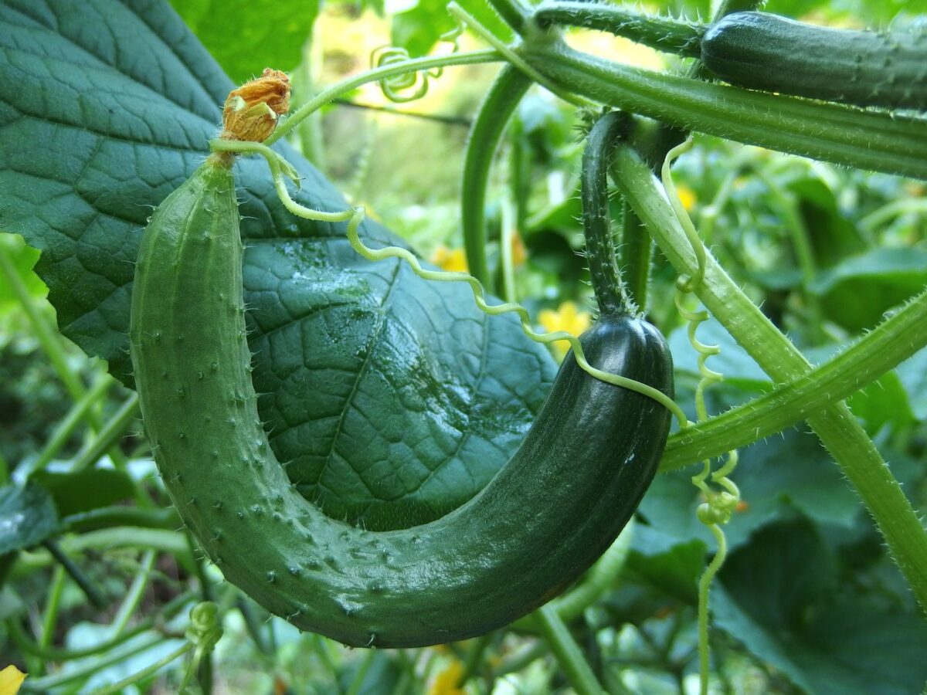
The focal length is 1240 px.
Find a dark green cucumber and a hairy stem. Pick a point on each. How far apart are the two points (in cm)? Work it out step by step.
Dark green cucumber: pixel (346, 557), depth: about 35.1 cm
Hairy stem: pixel (483, 163), depth: about 45.9 cm
Offset across the image: about 13.4 cm
Depth offset = 45.9 - 35.1 = 10.8 cm
Straight-line distance = sqrt(offset across the image^2 + depth offset^2) = sqrt(13.4^2 + 10.8^2) = 17.2 cm
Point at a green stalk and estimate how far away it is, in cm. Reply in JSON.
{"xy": [379, 77], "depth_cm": 40.6}
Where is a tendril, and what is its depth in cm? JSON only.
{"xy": [439, 277], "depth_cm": 38.4}
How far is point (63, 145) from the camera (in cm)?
38.8
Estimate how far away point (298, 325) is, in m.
0.403
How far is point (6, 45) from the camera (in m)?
0.393
